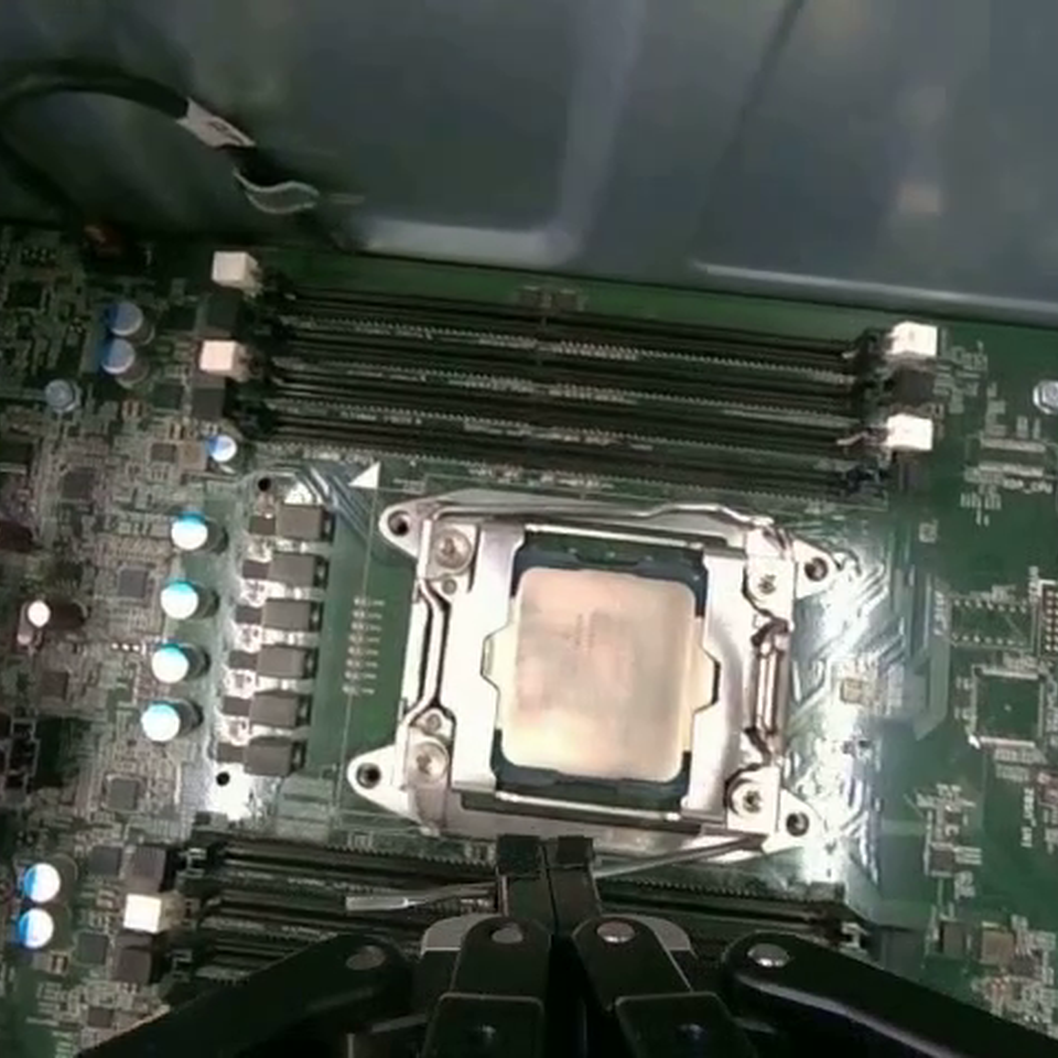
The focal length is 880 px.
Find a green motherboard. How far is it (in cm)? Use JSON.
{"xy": [992, 739], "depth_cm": 19.2}
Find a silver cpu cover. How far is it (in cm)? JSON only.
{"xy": [563, 682], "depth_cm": 18.6}
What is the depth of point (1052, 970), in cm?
18.6
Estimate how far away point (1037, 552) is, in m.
0.197
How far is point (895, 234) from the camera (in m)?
0.175
